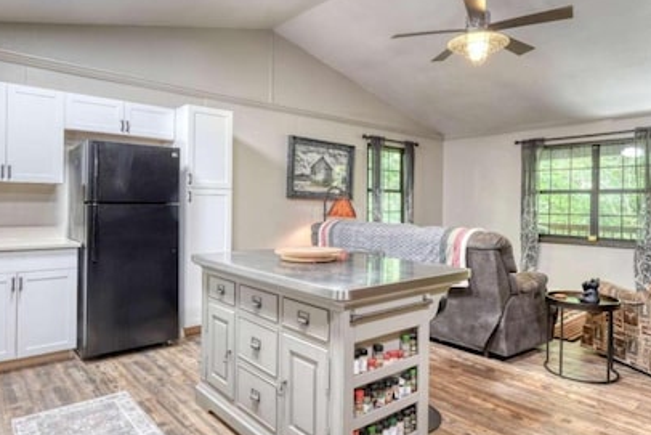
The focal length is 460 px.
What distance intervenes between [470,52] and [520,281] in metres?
1.81

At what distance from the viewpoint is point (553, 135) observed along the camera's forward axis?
6149mm

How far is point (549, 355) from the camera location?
145 inches

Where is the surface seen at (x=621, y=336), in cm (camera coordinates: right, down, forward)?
(226, 90, 346)

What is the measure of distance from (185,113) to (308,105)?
195cm

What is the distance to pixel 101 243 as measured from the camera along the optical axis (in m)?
3.57

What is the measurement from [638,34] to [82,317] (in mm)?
5319

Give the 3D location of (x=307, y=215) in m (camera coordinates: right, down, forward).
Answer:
(-0.23, -0.03, 5.85)

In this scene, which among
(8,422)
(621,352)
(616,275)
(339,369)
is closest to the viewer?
(339,369)

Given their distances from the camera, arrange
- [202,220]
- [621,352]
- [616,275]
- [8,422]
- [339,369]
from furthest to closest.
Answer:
[616,275]
[202,220]
[621,352]
[8,422]
[339,369]

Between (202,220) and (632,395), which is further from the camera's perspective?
(202,220)

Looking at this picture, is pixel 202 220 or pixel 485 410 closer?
pixel 485 410

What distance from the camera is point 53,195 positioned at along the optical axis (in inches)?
155

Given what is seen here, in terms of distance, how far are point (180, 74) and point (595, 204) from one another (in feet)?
17.2

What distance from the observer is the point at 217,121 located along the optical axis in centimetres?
443

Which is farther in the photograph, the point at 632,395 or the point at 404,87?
the point at 404,87

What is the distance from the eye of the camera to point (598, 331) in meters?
3.65

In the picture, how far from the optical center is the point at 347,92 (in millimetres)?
6239

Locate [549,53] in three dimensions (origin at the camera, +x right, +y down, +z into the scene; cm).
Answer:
(232, -170, 464)

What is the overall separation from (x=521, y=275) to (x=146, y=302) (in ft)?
10.2

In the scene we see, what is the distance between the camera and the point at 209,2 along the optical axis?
12.7 feet

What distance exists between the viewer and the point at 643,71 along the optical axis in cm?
454

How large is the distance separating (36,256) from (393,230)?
280cm
